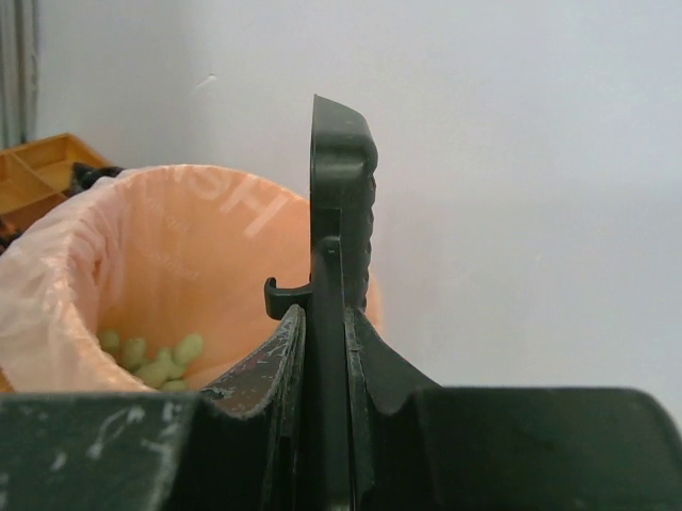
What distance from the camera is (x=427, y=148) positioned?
40.5cm

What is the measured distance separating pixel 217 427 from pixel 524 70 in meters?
0.386

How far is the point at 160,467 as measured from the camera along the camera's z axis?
0.031m

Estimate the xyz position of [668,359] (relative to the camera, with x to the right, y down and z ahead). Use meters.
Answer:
(0.324, 0.099, 0.408)

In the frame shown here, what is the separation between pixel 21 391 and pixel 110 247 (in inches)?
4.36

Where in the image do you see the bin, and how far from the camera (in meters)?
(182,257), 0.392 meters

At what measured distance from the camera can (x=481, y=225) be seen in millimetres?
419

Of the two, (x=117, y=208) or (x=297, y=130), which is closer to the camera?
(x=117, y=208)

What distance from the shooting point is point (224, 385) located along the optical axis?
0.265ft

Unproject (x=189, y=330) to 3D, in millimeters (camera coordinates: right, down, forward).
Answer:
(-158, 74, 433)

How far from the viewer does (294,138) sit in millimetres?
457

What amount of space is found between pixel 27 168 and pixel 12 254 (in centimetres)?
33.3

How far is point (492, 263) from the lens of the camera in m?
0.434

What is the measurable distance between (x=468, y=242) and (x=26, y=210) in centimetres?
50.2

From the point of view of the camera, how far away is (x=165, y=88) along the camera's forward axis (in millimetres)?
492

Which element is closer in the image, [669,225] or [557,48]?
[557,48]

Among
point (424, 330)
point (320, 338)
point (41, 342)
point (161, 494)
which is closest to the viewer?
point (161, 494)

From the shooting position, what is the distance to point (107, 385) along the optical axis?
0.733 feet

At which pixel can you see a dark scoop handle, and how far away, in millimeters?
[341, 181], 165 millimeters
